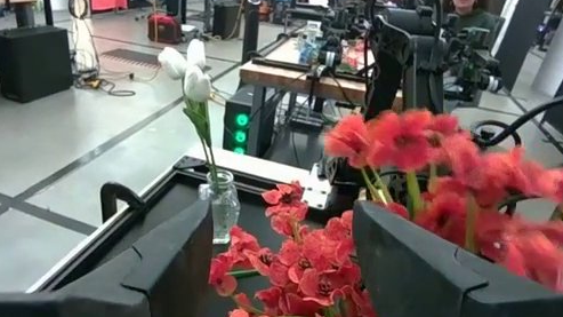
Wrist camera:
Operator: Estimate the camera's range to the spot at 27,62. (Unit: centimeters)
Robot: About 297 centimetres
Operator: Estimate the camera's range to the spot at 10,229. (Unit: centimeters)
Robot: About 172 centimetres
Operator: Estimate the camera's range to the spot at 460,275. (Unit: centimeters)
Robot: About 7 centimetres
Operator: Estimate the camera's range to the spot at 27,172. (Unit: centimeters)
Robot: About 217 centimetres
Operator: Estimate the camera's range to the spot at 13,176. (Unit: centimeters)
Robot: About 210 centimetres
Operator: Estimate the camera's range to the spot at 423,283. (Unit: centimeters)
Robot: About 7 centimetres
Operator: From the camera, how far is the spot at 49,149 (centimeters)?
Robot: About 244 centimetres
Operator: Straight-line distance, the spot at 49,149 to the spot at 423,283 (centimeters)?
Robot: About 288 centimetres
